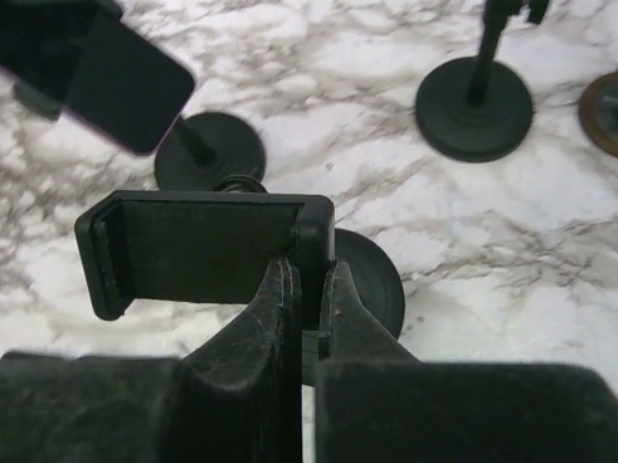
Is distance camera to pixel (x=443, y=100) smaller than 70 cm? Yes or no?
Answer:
yes
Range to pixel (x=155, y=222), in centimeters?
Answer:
15.1 cm
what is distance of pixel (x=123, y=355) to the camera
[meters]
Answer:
0.452 m
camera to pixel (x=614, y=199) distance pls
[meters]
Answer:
0.419 m
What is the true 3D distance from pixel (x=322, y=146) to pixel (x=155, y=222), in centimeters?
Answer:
34.9 cm
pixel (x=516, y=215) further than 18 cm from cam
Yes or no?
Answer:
yes
